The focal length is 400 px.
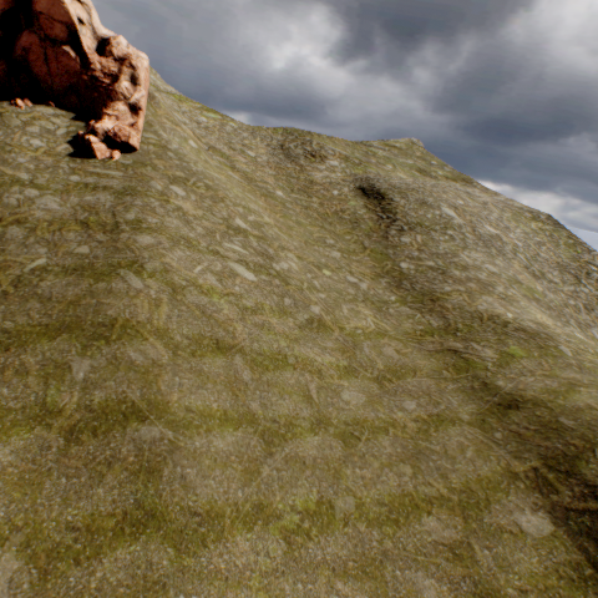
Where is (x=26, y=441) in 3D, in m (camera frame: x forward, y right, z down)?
(10.65, -7.59, 3.96)

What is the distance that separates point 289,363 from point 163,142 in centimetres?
1805

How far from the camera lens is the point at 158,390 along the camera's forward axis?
42.3 feet

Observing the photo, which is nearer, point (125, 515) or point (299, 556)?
point (125, 515)

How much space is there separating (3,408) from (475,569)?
1450 cm

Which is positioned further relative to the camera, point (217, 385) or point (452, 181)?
point (452, 181)

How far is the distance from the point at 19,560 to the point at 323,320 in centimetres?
1487

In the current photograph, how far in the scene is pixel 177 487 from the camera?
10982mm

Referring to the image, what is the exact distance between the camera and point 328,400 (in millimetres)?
16032

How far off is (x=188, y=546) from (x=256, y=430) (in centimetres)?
417

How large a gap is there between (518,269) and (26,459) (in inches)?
1396

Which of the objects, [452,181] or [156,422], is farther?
[452,181]

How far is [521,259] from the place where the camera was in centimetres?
3633

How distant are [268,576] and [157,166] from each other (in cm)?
2116

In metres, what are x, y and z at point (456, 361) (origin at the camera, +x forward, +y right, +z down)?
(20.69, 7.87, 3.14)

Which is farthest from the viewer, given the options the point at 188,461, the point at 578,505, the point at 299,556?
the point at 578,505

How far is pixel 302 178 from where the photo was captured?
3855 centimetres

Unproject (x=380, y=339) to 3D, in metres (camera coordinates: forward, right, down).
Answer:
(21.22, 4.21, 2.09)

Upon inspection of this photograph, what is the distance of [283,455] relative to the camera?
43.4 ft

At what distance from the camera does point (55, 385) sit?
39.1 ft

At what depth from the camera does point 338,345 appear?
19492mm

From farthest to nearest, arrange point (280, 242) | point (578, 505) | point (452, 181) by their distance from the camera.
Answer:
point (452, 181) > point (280, 242) > point (578, 505)

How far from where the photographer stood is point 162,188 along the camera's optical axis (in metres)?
21.6
